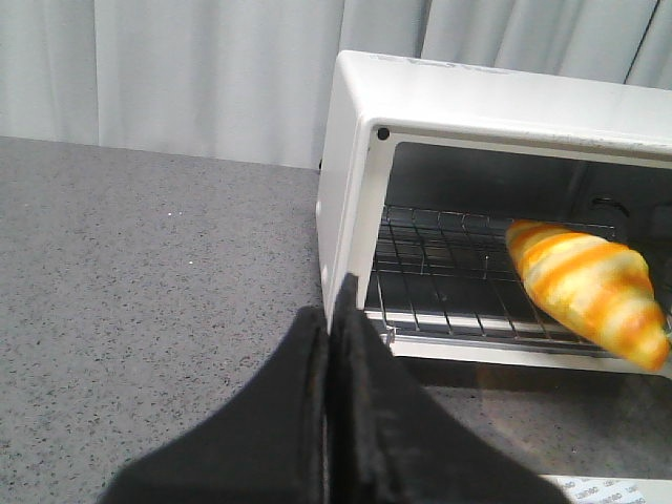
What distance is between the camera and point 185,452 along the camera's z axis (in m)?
0.061

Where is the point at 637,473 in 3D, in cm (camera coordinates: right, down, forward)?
(20.4, 16.5, 35.0)

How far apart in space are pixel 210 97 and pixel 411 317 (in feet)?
1.466

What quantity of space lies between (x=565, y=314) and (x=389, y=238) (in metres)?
0.199

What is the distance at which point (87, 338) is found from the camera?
15.53 inches

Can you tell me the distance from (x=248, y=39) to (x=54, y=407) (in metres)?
0.497

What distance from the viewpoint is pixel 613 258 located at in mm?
359

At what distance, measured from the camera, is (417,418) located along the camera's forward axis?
0.240 feet

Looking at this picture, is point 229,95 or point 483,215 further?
point 229,95

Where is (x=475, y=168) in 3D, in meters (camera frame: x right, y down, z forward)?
(0.142, -0.062, 0.532)

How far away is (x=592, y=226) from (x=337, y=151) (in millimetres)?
310

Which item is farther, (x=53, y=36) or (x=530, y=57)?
(x=530, y=57)

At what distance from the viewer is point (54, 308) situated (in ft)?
1.374

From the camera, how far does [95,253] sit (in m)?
0.494

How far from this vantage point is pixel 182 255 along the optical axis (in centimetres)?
51.0

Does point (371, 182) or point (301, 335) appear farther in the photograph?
point (371, 182)

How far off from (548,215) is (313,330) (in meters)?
0.519

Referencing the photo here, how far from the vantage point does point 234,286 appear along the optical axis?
477 mm

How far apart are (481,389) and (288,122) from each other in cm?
45.9

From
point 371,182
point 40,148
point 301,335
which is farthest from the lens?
point 40,148

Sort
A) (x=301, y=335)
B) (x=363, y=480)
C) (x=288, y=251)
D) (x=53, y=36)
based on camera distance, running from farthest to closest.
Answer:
(x=53, y=36) → (x=288, y=251) → (x=301, y=335) → (x=363, y=480)

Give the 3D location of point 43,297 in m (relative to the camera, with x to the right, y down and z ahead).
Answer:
(-0.242, 0.057, 0.429)

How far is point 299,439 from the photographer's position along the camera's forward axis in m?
0.065
